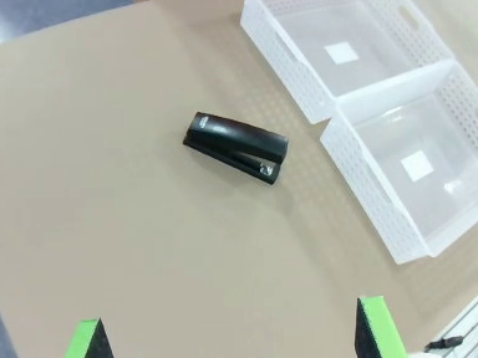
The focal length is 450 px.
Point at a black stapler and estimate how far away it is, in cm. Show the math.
Location: (252, 149)
Edge pixels: (192, 122), (282, 162)
Apparent size = sqrt((282 - 192)^2 + (162 - 122)^2) = 98 px
True size: about 11.0 cm
Depth = focal length * true size / apparent size = 450 * 11.0 / 98 = 50.5 cm
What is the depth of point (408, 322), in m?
0.492
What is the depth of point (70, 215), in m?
0.475
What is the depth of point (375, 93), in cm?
54.4
